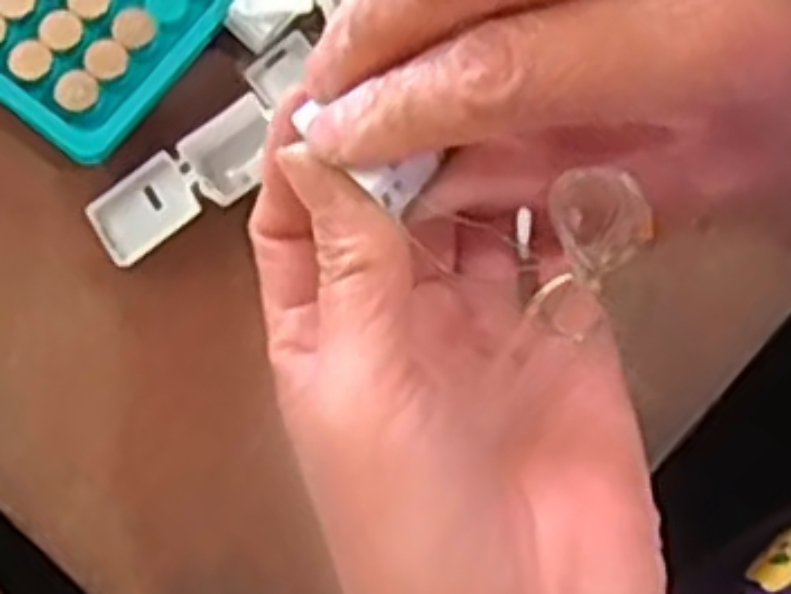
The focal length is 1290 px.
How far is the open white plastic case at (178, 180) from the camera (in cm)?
34.3
